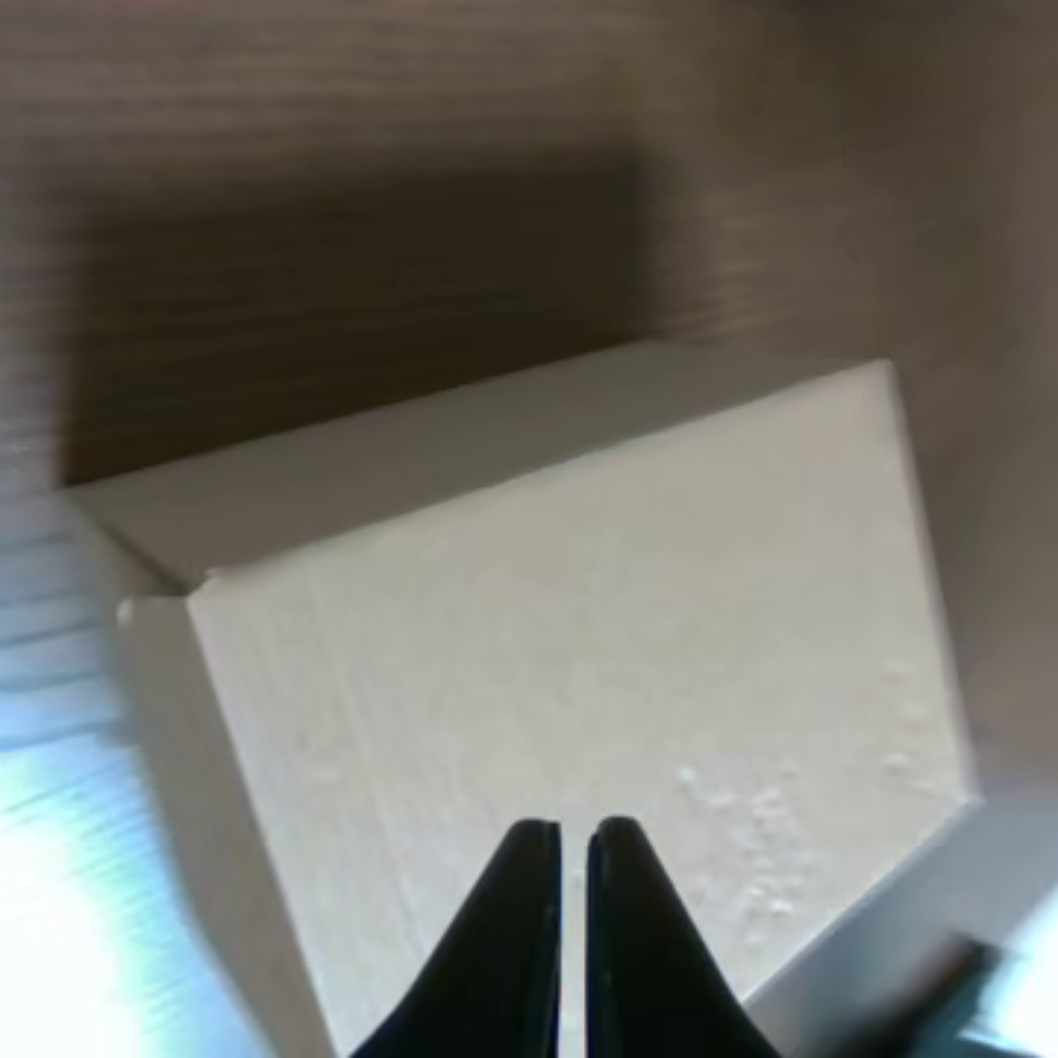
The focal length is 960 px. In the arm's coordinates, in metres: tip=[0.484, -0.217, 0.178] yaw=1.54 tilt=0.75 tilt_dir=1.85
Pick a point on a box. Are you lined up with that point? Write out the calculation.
Box: pixel (542, 592)
Spot straight below the gripper: (225, 637)
Offset right in the image ≈ 0.065 m
Offset up in the image ≈ -0.005 m (measured parallel to the ground, though from here the point appears above the landing spot)
Image right, in the arm's axes = (cos(yaw), sin(yaw)) = (cos(1.54), sin(1.54)) = (0.031, 1.000)
Image up, in the arm's axes = (-sin(yaw), cos(yaw)) = (-1.000, 0.031)
Move = offset right * image right + offset up * image up = 0.065 * (0.031, 1.000) + (-0.005) * (-1.000, 0.031) = (0.007, 0.065) m
Target = tip + move = (0.484, -0.217) + (0.007, 0.065) = (0.491, -0.152) m
Length of the move = sqrt(0.007^2 + 0.065^2) = 0.065 m
Lined up (within 0.02 m)? 0.065 >= 0.02, so no
